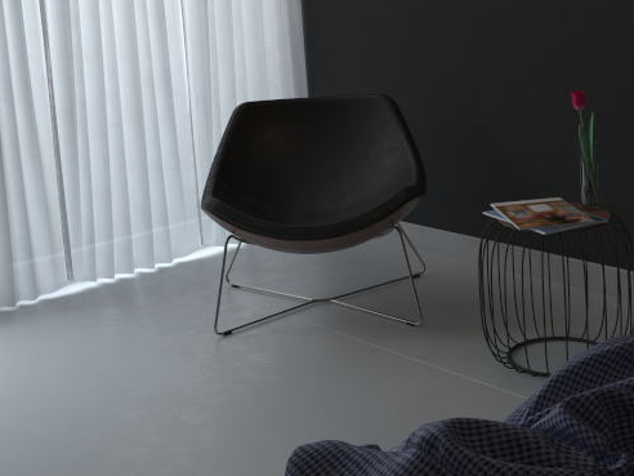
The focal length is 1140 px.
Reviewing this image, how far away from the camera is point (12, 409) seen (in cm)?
338

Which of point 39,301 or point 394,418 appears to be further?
point 39,301

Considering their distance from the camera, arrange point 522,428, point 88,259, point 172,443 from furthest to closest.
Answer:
point 88,259
point 172,443
point 522,428

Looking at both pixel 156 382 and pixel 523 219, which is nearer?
pixel 523 219

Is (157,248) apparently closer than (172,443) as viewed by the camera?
No

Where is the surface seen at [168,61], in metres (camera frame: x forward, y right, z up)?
(4.50, -0.60, 0.70)

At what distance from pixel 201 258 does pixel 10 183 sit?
2.95 feet

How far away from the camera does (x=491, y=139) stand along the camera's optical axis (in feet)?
13.9

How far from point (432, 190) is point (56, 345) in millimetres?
1590

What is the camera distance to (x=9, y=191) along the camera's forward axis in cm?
425

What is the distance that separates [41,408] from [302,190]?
1.29 meters

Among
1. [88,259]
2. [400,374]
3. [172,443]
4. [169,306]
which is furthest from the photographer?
[88,259]

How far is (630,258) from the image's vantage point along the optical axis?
3.88 meters

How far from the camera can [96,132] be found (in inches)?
174

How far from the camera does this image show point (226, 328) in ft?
12.9

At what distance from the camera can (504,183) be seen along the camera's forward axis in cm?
425

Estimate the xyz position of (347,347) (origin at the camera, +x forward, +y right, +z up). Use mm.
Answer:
(3671, 96, -341)

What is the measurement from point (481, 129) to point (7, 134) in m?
1.77

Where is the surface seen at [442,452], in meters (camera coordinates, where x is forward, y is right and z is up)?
(1.45, 0.16, -0.26)

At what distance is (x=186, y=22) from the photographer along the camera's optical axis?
4.57 meters

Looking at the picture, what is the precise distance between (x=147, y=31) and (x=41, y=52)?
0.45m

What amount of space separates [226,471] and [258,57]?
2.33 m

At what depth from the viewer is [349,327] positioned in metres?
3.85
